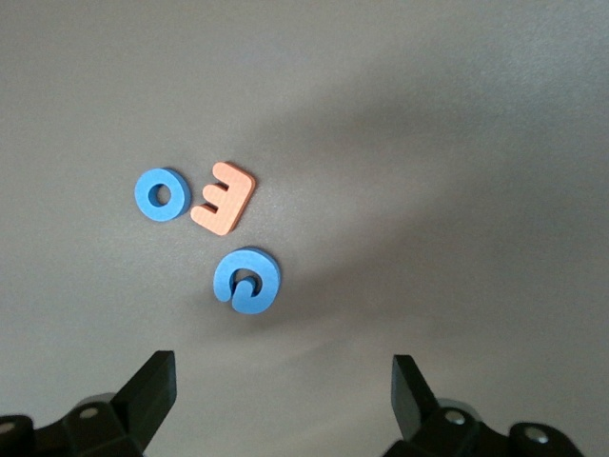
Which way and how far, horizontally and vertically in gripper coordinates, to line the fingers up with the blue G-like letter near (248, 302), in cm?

To center the blue G-like letter near (248, 302) on the tool axis, the gripper moves 1.9 centimeters left and 2.6 centimeters up.

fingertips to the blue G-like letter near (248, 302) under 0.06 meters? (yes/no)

Yes.

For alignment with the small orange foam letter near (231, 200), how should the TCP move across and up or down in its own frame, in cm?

The gripper should go 2.5 centimeters left and 7.6 centimeters up.

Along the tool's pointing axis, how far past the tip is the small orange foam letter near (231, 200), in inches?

Still 0.6 inches.

